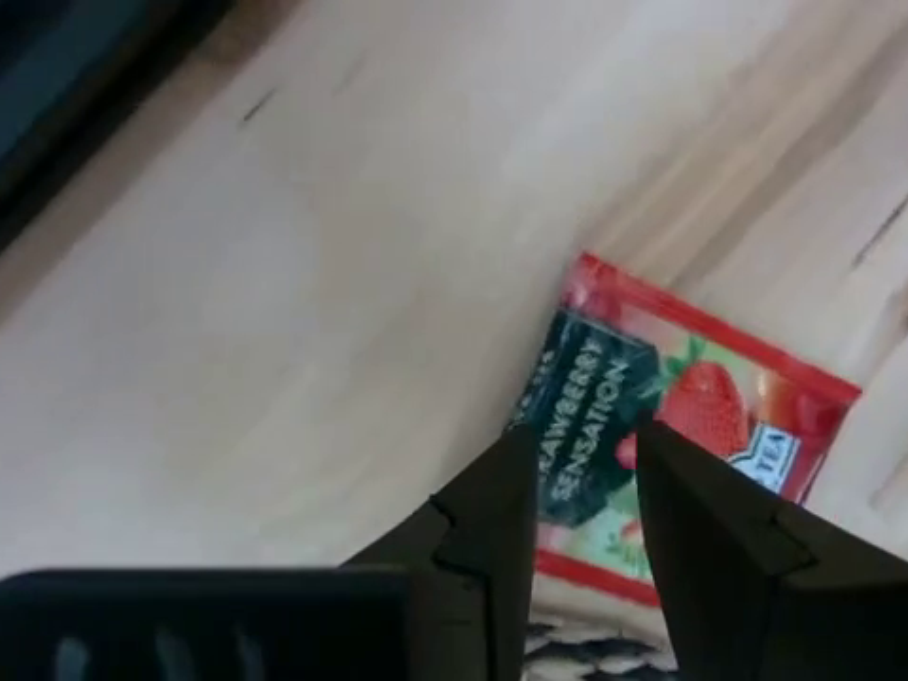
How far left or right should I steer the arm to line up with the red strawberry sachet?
1.2 cm to the right.
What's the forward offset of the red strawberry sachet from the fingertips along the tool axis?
About 2.3 cm.
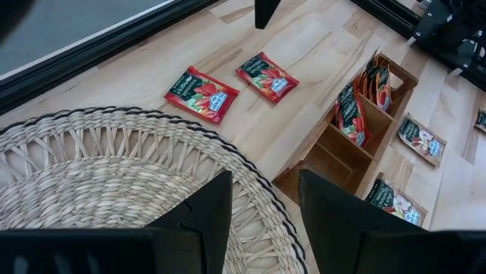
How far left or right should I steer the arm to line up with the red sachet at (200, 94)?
6.7 cm to the left.
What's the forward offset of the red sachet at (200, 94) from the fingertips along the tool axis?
About 21.4 cm.
